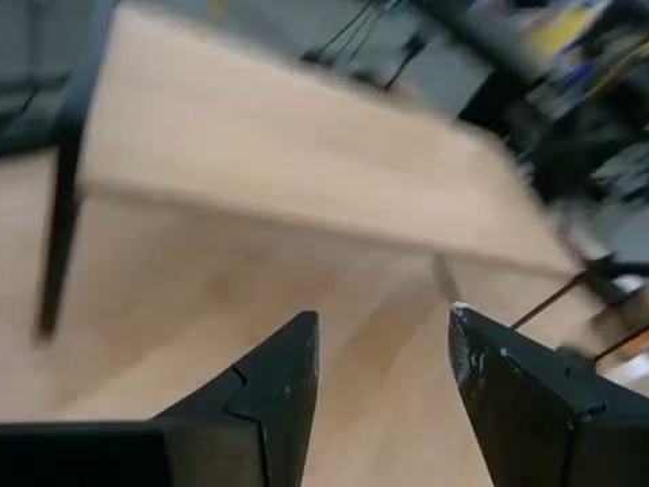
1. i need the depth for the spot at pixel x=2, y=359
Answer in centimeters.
The spot at pixel x=2, y=359 is at a depth of 27 cm.
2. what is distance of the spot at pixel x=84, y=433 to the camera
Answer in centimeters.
In camera coordinates, the spot at pixel x=84, y=433 has a depth of 4 cm.
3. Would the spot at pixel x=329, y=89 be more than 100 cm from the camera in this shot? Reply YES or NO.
NO.
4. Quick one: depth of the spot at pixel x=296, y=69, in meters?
The camera is separated from the spot at pixel x=296, y=69 by 0.38 m.
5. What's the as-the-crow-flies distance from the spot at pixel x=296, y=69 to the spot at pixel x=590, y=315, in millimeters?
The spot at pixel x=296, y=69 and the spot at pixel x=590, y=315 are 558 mm apart.
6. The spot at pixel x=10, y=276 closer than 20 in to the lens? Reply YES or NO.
YES.
